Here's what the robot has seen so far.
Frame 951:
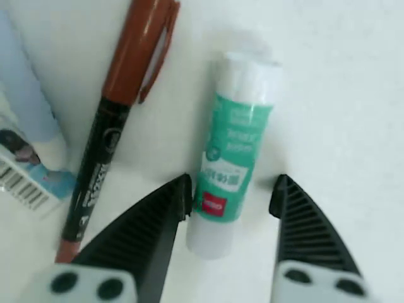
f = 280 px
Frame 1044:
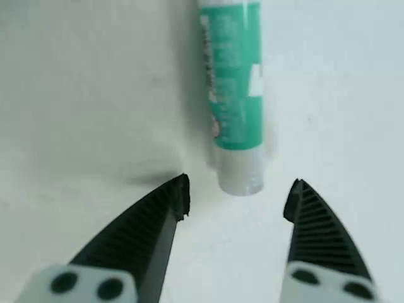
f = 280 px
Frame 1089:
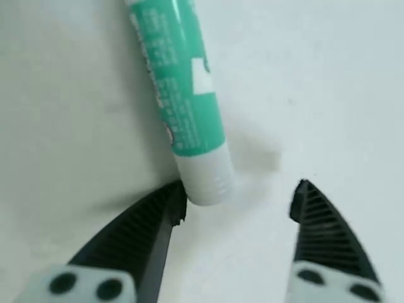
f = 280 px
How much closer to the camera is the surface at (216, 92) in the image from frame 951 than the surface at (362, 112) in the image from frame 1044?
53 millimetres
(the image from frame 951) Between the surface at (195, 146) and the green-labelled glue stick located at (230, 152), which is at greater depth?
The surface at (195, 146)
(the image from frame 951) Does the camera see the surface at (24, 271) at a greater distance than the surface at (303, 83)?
Yes
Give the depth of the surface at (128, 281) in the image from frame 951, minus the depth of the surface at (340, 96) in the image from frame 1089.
-79 millimetres
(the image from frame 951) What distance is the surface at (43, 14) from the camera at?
113 millimetres
